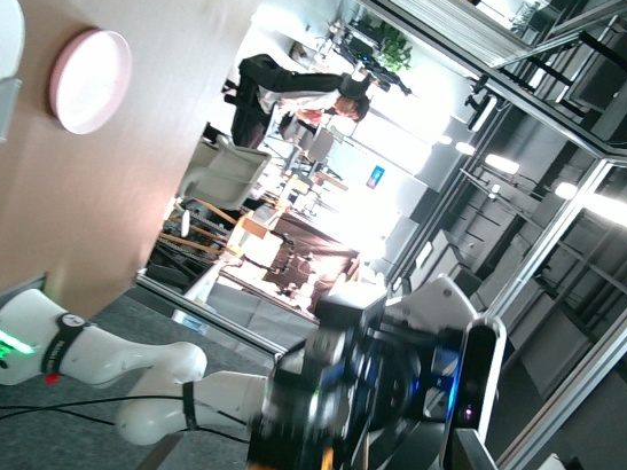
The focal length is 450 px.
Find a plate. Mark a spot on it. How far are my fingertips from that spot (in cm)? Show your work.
Where the fingertips would meet: pixel (324, 441), depth ≈ 16.4 cm
Plate: pixel (92, 70), depth ≈ 75.8 cm
Forward = object depth − fingertip depth = 75.8 − 16.4 = 59.4 cm
Right of the fingertips ≈ -43.8 cm
Down from the fingertips ≈ -41.2 cm
Distance = √(forward² + right² + down²) = √(59.4² + (-43.8)² + (-41.2)²) = 84.5 cm
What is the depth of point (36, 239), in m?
0.868
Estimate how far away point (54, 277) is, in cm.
102.0
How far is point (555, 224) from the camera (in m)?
1.427
